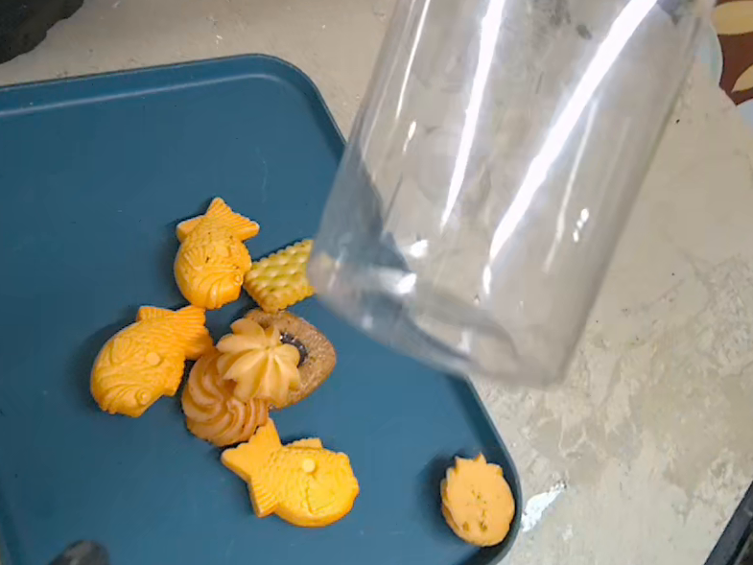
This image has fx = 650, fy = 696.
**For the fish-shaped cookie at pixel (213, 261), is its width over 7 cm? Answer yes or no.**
No

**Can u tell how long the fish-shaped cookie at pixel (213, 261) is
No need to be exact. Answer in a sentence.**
Measured along its longest side, the fish-shaped cookie at pixel (213, 261) is about 6 cm.

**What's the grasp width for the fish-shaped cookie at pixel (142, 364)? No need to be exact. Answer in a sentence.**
The estimated width of the fish-shaped cookie at pixel (142, 364) is 3 cm.

